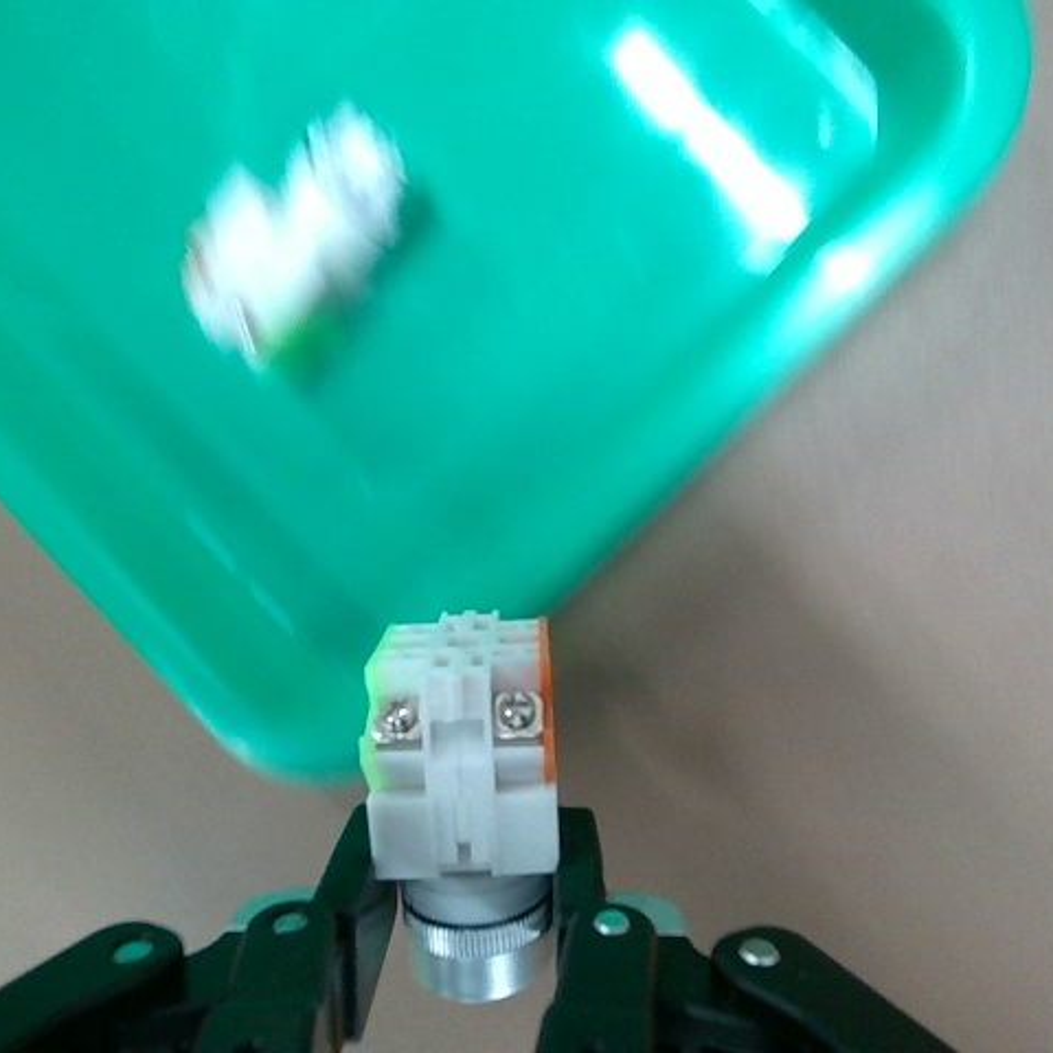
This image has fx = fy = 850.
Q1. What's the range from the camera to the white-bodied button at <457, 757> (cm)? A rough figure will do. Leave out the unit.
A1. 13

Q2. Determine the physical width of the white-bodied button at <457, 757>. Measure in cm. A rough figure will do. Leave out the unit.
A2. 3

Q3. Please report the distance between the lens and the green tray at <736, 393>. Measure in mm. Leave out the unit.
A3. 192

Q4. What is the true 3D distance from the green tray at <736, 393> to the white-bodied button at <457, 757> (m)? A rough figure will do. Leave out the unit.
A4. 0.11

